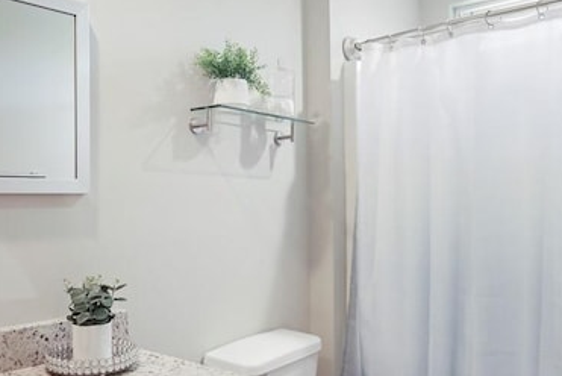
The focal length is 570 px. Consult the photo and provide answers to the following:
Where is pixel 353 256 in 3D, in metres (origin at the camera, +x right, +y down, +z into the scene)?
(0.28, 0.27, 2.27)

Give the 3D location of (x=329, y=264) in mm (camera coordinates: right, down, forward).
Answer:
(187, 303, 2270)

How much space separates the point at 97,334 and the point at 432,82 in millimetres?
1464

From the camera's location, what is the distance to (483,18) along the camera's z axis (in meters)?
2.00

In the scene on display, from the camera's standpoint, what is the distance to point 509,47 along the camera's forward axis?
6.49ft

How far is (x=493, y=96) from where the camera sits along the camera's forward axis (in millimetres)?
1990

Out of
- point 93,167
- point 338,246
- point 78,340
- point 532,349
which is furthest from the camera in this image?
point 338,246

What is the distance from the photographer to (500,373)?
1924 millimetres

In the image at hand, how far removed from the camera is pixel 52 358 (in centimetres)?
128

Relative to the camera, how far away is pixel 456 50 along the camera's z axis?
2.09 meters

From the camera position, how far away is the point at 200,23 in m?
1.87

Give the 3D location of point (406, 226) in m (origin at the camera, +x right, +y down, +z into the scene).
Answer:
(0.45, 0.14, 2.13)

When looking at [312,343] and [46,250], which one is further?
[312,343]

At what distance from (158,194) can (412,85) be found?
104 cm

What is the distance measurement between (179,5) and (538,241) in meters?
1.35

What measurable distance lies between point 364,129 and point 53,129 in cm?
124

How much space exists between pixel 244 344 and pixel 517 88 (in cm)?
122

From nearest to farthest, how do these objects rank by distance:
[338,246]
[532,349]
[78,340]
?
[78,340] < [532,349] < [338,246]

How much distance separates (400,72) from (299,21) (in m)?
0.45

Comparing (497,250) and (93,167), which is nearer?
(93,167)

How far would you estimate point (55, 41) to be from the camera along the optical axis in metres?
1.43

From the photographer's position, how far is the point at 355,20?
2458 mm
